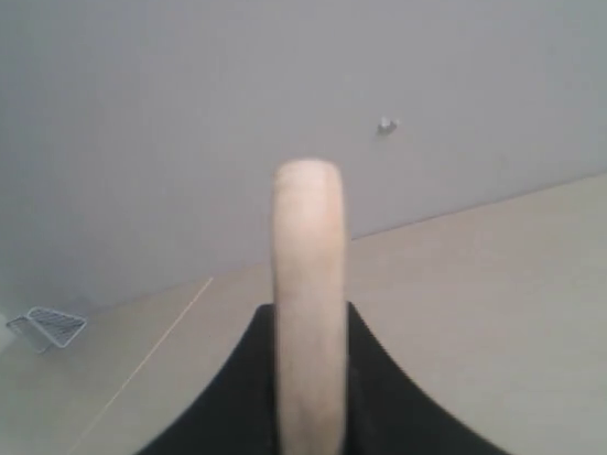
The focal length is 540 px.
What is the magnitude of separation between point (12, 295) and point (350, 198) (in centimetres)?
153.2

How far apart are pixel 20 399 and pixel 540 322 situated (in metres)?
1.216

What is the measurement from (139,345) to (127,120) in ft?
1.345

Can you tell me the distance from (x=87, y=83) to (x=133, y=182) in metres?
0.188

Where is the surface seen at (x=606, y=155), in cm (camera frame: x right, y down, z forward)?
(25.9, -6.2, 47.0)

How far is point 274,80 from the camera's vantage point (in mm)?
595

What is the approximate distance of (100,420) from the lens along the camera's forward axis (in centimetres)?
81.4

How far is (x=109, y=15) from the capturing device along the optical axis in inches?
25.92

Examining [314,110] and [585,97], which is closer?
[585,97]

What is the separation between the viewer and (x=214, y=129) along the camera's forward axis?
2.316ft

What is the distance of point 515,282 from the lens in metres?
0.444

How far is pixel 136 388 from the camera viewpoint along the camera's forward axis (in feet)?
2.686

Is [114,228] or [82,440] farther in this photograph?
[114,228]

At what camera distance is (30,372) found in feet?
4.598

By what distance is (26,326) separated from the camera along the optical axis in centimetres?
143.2

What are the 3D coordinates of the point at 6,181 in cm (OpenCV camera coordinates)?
(-64.6, -10.1, 117.7)

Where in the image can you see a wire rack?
(47, 327)

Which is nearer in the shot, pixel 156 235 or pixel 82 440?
pixel 82 440
